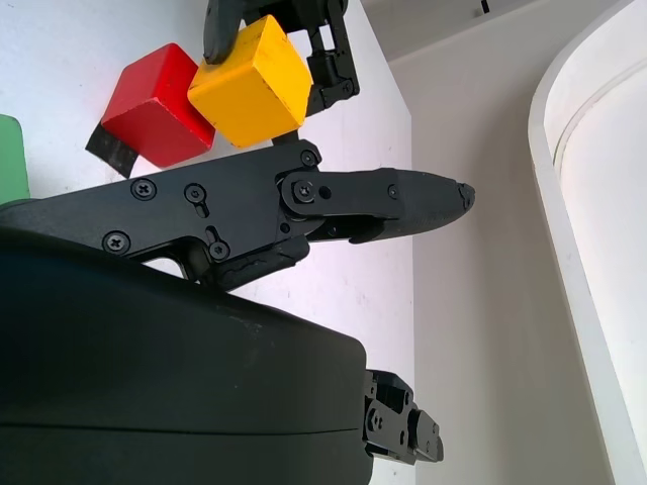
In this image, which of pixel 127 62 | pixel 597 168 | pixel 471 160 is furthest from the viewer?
pixel 471 160

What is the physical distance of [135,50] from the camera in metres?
0.267

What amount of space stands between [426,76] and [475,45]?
169 millimetres

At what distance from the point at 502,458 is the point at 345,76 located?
70.4cm

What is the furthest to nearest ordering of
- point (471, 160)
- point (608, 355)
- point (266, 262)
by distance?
1. point (471, 160)
2. point (608, 355)
3. point (266, 262)

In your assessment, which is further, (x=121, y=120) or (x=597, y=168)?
(x=597, y=168)

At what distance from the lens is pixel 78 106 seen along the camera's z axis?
223mm

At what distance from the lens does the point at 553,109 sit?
83.8 centimetres

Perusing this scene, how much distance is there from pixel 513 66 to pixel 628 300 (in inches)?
28.45

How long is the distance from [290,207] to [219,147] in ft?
0.858

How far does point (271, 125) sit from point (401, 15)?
151.5 cm

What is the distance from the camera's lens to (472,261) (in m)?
0.894

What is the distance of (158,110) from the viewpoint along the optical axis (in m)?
0.220

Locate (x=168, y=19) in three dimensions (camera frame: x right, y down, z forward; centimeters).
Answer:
(-12.4, -17.0, 29.8)

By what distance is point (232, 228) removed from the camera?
83 mm

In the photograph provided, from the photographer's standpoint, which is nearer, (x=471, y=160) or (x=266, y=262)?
(x=266, y=262)

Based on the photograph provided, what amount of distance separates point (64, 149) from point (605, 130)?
102.3 centimetres

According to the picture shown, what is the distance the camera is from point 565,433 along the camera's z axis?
2.171 ft

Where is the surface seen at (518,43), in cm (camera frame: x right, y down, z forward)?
(53.7, -57.6, 113.7)

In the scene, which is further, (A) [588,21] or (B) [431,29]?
(B) [431,29]

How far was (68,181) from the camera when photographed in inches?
8.34

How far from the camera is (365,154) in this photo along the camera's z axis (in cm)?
62.4

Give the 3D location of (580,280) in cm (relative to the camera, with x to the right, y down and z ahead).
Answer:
(37.8, 5.7, 59.9)
